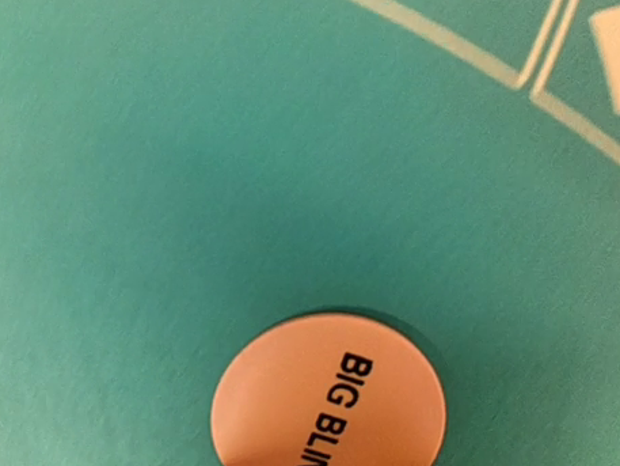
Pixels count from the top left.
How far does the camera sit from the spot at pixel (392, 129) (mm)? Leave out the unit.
88
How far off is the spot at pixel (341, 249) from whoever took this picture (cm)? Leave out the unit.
8.9
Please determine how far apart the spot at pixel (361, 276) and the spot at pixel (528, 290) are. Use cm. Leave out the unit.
3.6
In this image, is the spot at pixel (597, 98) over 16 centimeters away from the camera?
no
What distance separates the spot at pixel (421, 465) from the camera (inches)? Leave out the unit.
3.4
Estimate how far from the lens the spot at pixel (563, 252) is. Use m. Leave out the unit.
0.089
